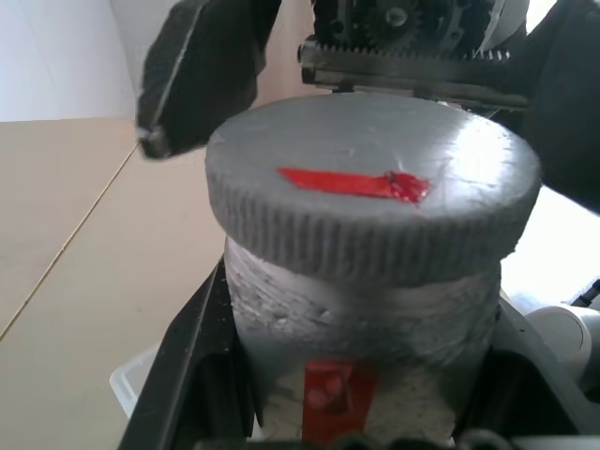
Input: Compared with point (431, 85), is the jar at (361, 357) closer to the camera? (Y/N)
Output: Y
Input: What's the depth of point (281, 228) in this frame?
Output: Somewhere near 2.1 inches.
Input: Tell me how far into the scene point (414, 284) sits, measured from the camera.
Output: Approximately 2.1 inches.
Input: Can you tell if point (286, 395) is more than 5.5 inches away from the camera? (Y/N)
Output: N
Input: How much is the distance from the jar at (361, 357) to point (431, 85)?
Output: About 3.1 inches.
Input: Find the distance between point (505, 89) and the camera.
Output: Depth: 3.7 inches.
